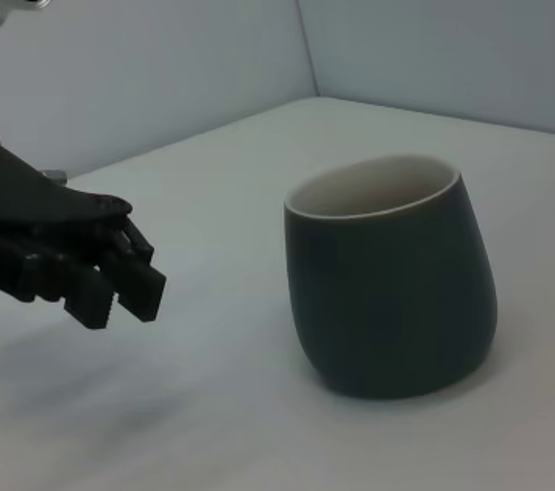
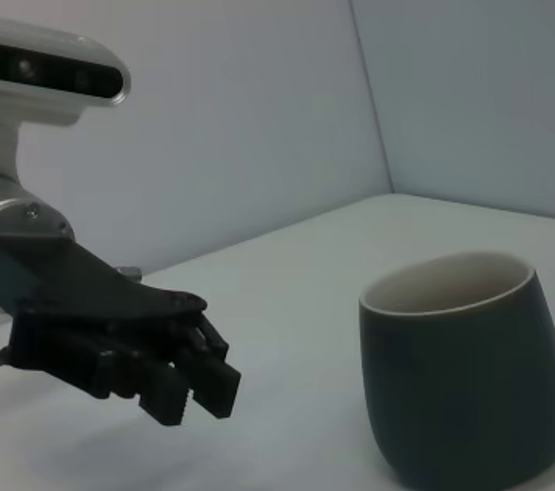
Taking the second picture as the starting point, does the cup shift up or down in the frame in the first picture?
Up

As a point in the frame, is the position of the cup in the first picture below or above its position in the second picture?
Above

